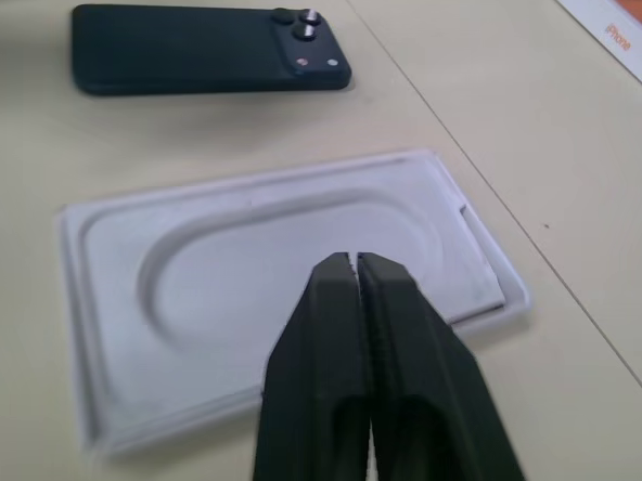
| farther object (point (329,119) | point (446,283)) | Point (329,119) |
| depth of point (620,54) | 14.3 inches |
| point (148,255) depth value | 7.0 inches |
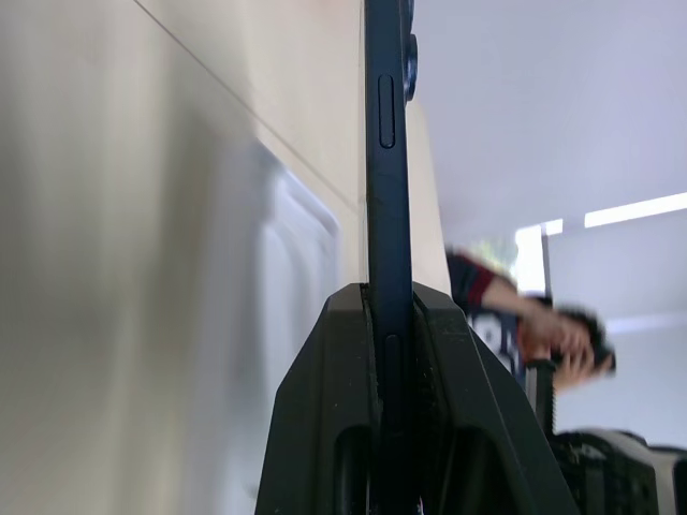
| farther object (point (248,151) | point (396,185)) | Point (248,151) |
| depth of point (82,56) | 5.6 inches |
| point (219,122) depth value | 8.2 inches |
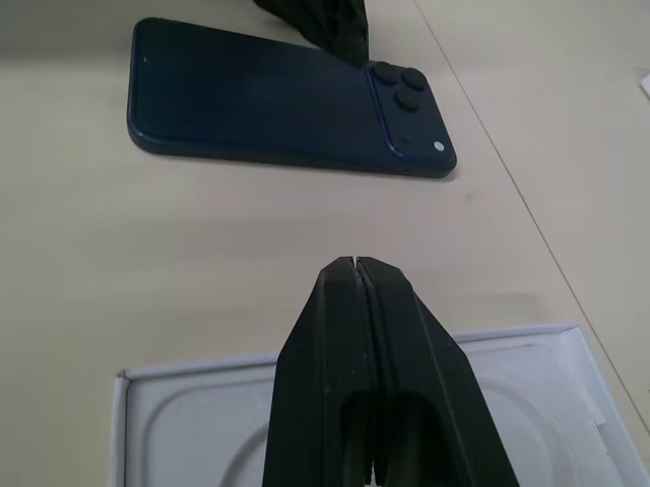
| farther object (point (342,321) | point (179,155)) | Point (179,155) |
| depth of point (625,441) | 6.0 inches |
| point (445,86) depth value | 10.2 inches |
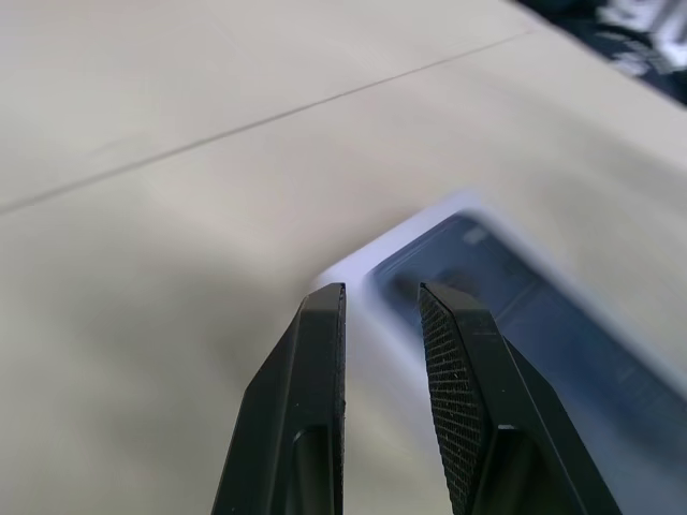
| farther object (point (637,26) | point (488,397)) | Point (637,26) |
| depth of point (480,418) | 2.4 inches |
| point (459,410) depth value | 2.7 inches |
